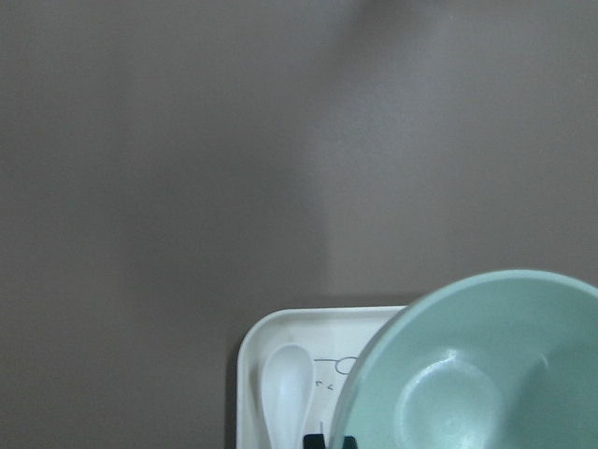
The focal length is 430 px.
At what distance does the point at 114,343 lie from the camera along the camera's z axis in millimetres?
278

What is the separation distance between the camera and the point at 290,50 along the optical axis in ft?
1.111

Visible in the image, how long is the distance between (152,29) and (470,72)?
0.862 feet

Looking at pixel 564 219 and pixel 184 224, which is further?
pixel 564 219

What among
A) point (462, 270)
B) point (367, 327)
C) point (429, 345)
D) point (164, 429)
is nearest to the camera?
point (429, 345)

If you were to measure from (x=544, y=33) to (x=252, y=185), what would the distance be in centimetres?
31.7

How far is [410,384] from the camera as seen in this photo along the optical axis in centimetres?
19.8

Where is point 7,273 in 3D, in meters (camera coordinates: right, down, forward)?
(-0.181, 0.029, 0.269)

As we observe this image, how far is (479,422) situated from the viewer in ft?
0.652

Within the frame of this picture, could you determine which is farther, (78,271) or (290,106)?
(290,106)

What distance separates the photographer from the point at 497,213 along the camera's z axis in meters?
0.363

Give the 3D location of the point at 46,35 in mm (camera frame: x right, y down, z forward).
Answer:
(-172, -131, 294)

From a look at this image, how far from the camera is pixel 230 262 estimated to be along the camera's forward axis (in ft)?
0.995

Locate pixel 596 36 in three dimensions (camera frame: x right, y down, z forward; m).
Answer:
(0.291, -0.186, 0.422)

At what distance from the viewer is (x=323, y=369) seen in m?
0.307

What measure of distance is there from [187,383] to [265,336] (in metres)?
0.059

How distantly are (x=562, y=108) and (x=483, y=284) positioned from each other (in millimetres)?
306

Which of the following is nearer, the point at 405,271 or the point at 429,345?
the point at 429,345

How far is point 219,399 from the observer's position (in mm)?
288

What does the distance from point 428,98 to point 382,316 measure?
0.604 feet

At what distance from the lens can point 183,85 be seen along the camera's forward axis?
314 mm

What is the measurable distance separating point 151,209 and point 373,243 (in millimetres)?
163

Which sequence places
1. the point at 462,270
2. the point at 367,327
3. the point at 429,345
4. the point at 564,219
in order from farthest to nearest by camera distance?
1. the point at 564,219
2. the point at 462,270
3. the point at 367,327
4. the point at 429,345
